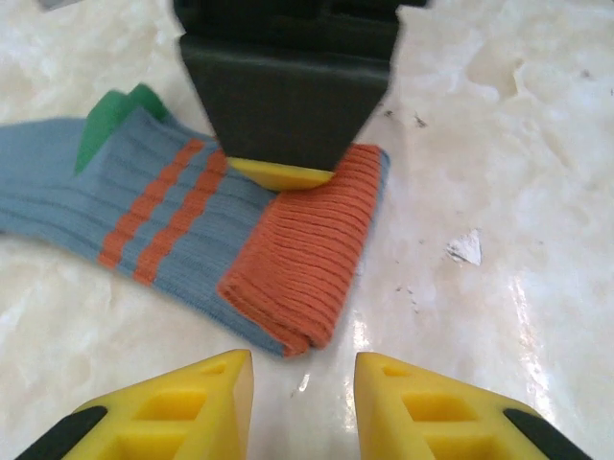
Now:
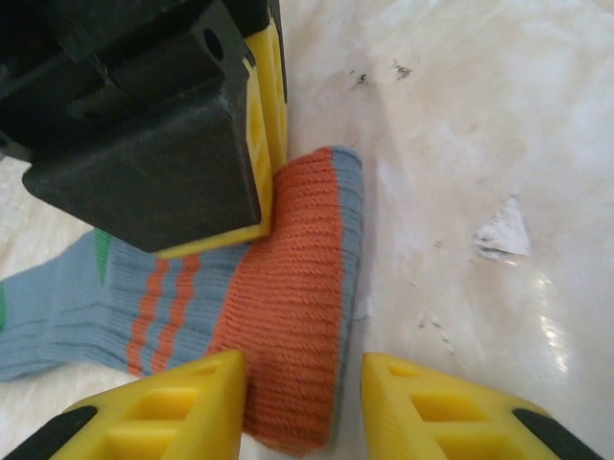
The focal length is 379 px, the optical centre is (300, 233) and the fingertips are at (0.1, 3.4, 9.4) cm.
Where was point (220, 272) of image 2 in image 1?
[238, 203]
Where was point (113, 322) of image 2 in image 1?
[91, 210]
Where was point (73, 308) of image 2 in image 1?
[27, 182]
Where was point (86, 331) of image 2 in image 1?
[47, 209]
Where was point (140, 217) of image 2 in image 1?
[256, 122]
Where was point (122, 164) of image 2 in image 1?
[285, 78]
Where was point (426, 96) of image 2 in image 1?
[433, 146]
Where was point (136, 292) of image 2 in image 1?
[129, 192]
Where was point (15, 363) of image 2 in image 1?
out of view
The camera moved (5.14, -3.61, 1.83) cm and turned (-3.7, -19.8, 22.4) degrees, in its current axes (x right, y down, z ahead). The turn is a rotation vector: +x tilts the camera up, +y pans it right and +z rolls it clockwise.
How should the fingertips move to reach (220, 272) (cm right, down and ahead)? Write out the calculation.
Same point in image 1: (238, 203)
Lens distortion: small
With the camera's turn undone = (238, 203) rotated by (3.7, 19.8, -22.4) degrees = (355, 179)
Shift in x = 355 - 220 = 135 px
Pixels from centre = 355 - 300 = 55 px
Depth = (focal length * move right - pixels from centre * move ahead) / shift = (379 * 5.14 - 55 * 1.83) / 135 = (1948.06 - 100.65) / 135 = 1847.41 / 135 = 13.7 cm
Right of the camera = (x - centre x) * depth / focal length = (220 - 300) * 13.7 / 379 = -2.9 cm
Down from the camera = (y - centre y) * depth / focal length = (272 - 233) * 13.7 / 379 = 1.4 cm
Offset = (right, down, depth) - fingertips = (-2.9, 1.4, 13.7) - (0.1, 3.4, 9.4) = (-3.0, -2.0, 4.3) cm
Between the fingers? no
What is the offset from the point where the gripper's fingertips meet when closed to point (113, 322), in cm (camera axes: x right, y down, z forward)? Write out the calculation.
Same point in image 1: (91, 210)
Lens distortion: small
With the camera's turn undone = (91, 210) rotated by (3.7, 19.8, -22.4) degrees = (238, 238)
Shift in x = 238 - 113 = 125 px
Pixels from centre = 238 - 300 = -62 px
Depth = (focal length * move right - pixels from centre * move ahead) / shift = (379 * 5.14 - (-62) * 1.83) / 125 = (1948.06 - (-113.46)) / 125 = 2061.52 / 125 = 16.5 cm
Right of the camera = (x - centre x) * depth / focal length = (113 - 300) * 16.5 / 379 = -8.1 cm
Down from the camera = (y - centre y) * depth / focal length = (322 - 233) * 16.5 / 379 = 3.9 cm
Offset = (right, down, depth) - fingertips = (-8.1, 3.9, 16.5) - (0.1, 3.4, 9.4) = (-8.2, 0.5, 7.1) cm
Between the fingers? no
